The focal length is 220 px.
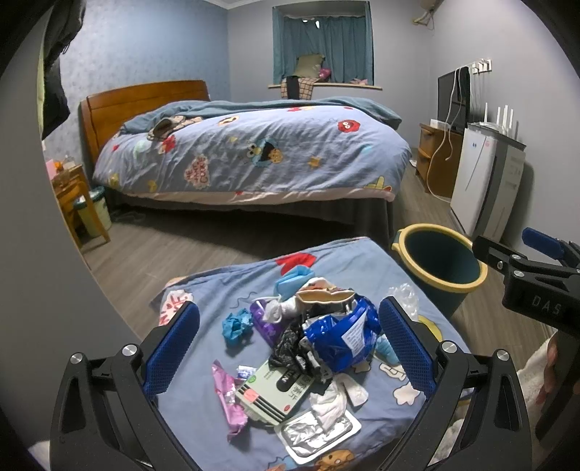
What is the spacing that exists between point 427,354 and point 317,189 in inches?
25.78

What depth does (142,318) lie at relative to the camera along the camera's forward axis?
621 millimetres

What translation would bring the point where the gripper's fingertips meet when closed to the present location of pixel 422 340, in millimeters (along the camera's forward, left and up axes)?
(-58, -54, -7)

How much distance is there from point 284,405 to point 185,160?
1.011 m

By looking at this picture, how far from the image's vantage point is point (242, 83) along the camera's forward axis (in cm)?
290.2

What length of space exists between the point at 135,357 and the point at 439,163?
1737 mm

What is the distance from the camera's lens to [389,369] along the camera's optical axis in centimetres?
27.7

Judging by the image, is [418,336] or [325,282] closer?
[418,336]

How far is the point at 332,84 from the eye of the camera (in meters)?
2.578

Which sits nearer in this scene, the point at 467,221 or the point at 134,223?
the point at 467,221

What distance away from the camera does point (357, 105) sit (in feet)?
2.532

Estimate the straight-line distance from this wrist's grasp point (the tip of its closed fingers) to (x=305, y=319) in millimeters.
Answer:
205

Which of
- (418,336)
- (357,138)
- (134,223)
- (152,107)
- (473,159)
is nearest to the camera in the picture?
(418,336)

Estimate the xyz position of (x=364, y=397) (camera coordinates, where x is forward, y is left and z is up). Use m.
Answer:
(0.241, -0.105, -0.222)

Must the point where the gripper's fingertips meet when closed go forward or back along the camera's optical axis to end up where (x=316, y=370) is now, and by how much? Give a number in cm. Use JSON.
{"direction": "forward", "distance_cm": 11.7}

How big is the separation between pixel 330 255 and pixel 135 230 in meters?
1.209

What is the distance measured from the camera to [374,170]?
0.572m

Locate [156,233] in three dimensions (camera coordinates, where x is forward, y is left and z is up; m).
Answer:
(1.076, 0.742, 0.030)

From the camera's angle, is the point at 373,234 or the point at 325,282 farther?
the point at 373,234

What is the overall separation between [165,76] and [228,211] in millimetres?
2107

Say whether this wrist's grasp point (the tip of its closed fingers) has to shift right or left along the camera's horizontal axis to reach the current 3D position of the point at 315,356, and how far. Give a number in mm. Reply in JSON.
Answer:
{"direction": "right", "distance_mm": 33}

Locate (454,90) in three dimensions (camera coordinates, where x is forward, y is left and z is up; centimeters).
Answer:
(95.6, -113.0, 102.1)

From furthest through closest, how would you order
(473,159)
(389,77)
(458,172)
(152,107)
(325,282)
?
(389,77) > (152,107) > (458,172) > (473,159) > (325,282)

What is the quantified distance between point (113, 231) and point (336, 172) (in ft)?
4.630

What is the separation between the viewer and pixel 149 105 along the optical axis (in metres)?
1.640

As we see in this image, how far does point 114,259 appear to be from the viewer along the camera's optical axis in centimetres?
89.7

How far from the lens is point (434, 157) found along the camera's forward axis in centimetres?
125.4
